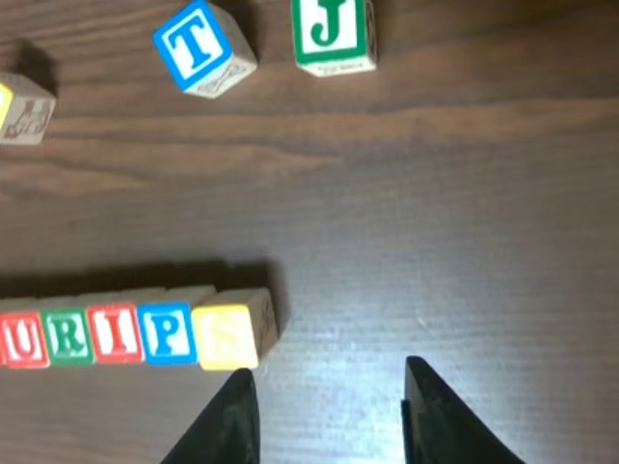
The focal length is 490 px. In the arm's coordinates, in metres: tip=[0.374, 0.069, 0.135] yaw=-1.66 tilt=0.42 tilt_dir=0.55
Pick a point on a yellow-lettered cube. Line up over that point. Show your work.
Yellow-lettered cube: pixel (234, 318)
Spot straight below the gripper: (394, 270)
Error right in the image ≈ -0.069 m
Error up in the image ≈ -0.021 m
Image right, in the arm's axes = (cos(yaw), sin(yaw)) = (cos(-1.66), sin(-1.66)) = (-0.089, -0.996)
Image up, in the arm's axes = (-sin(yaw), cos(yaw)) = (0.996, -0.089)
Move = error right × image right + error up × image up = -0.069 × (-0.089, -0.996) + (-0.021) × (0.996, -0.089) = (-0.015, 0.071) m
New position = tip + move = (0.374, 0.069) + (-0.015, 0.071) = (0.359, 0.140) m
Length of the move = √((-0.015)² + 0.071²) = 0.073 m
Lined up before moving (within 0.02 m)? 0.073 ≥ 0.02, so no
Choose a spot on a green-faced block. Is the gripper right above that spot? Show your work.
Green-faced block: pixel (64, 321)
Spot straight below the gripper: (394, 270)
Error right in the image ≈ -0.167 m
Error up in the image ≈ -0.032 m
Image right, in the arm's axes = (cos(yaw), sin(yaw)) = (cos(-1.66), sin(-1.66)) = (-0.089, -0.996)
Image up, in the arm's axes = (-sin(yaw), cos(yaw)) = (0.996, -0.089)
Move = error right × image right + error up × image up = -0.167 × (-0.089, -0.996) + (-0.032) × (0.996, -0.089) = (-0.017, 0.169) m
New position = tip + move = (0.374, 0.069) + (-0.017, 0.169) = (0.357, 0.238) m
Length of the move = √((-0.017)² + 0.169²) = 0.170 m
Lined up (within 0.02 m)? 0.170 ≥ 0.02, so no
